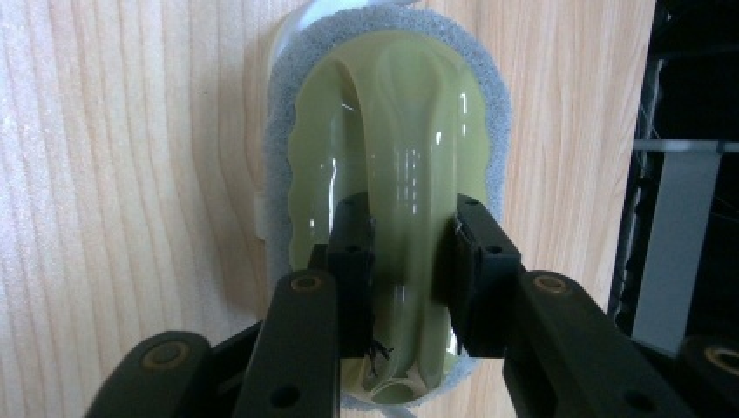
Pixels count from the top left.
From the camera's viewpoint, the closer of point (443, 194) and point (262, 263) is point (443, 194).
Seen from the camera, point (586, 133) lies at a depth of 28.8 cm.
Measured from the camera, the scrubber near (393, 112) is 8.5 cm away.
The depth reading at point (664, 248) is 131.2 cm.
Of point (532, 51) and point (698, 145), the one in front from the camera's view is point (532, 51).
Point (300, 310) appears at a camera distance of 6.5 cm.
